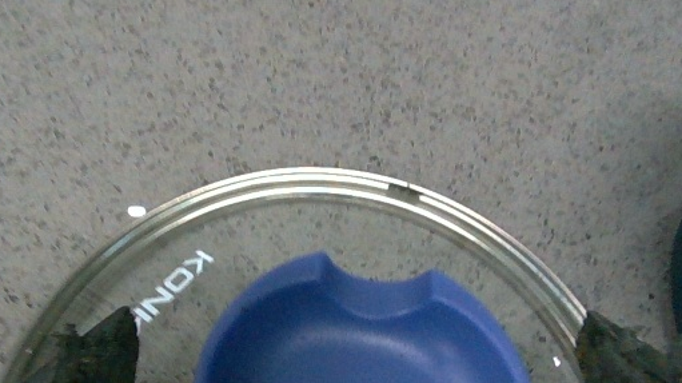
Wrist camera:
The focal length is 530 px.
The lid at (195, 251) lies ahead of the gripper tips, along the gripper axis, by 57 millimetres.
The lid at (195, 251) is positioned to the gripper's left.
